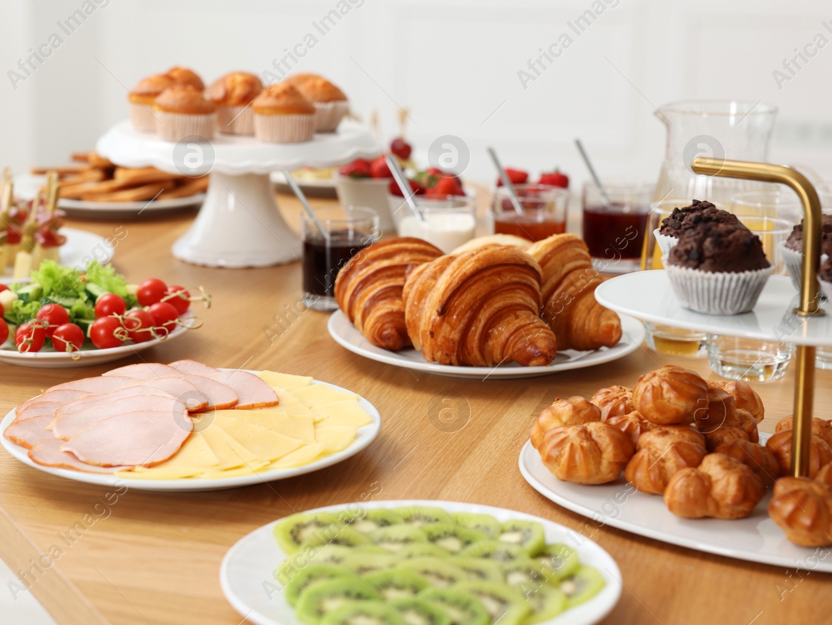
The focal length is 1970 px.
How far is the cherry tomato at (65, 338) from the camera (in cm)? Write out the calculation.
Endpoints: (51, 336), (84, 336)
Actual span ~ 2.6 cm
Apparent span = 84 - 51 = 33 px
Depth = focal length * actual span / apparent span = 1970 * 2.6 / 33 = 155.2 cm
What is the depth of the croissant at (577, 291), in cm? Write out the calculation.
Endpoints: (558, 234), (589, 350)
Actual span ~ 9.4 cm
Apparent span = sqrt((589 - 558)**2 + (350 - 234)**2) = 120 px
Depth = focal length * actual span / apparent span = 1970 * 9.4 / 120 = 154.3 cm
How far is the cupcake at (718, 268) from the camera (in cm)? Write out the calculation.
Endpoints: (666, 268), (771, 268)
Actual span ~ 6.7 cm
Apparent span = 771 - 666 = 105 px
Depth = focal length * actual span / apparent span = 1970 * 6.7 / 105 = 125.7 cm
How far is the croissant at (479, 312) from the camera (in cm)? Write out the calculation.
Endpoints: (408, 333), (554, 333)
Actual span ~ 11.2 cm
Apparent span = 554 - 408 = 146 px
Depth = focal length * actual span / apparent span = 1970 * 11.2 / 146 = 151.1 cm
